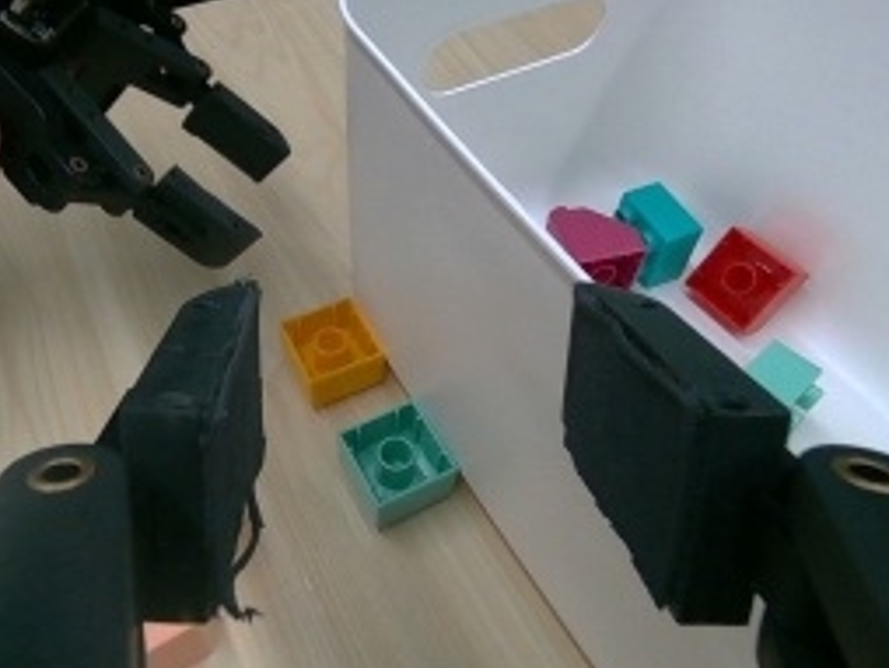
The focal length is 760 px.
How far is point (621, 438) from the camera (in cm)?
8.5
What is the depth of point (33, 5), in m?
0.231
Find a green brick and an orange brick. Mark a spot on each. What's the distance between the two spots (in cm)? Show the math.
Green brick: at (404, 459), depth: about 27.3 cm
Orange brick: at (341, 347), depth: about 29.3 cm
Difference across the image: about 4.5 cm
Depth difference = 29.3 - 27.3 = 2.0 cm
Straight-line distance = sqrt(difference across the image^2 + depth difference^2) = sqrt(4.5^2 + 2.0^2) = 4.9 cm
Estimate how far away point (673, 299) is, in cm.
32.7
